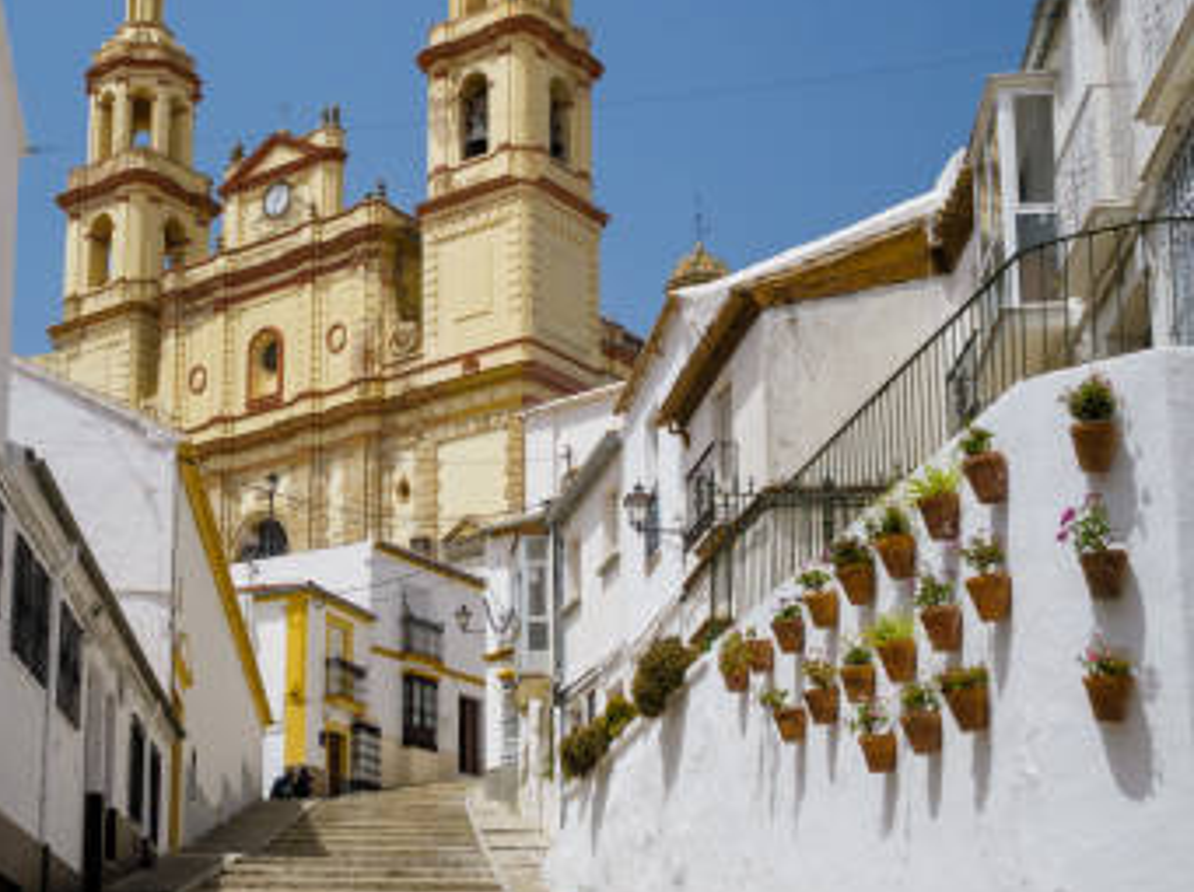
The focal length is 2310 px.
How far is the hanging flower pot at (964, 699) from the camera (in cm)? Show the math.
Opposite edges: (963, 664), (963, 732)
Actual size ≈ 32.1 cm
Apparent size = 732 - 664 = 68 px
Distance = focal length × actual size / apparent size = 2310 × 32.1 / 68 = 1090.5 cm
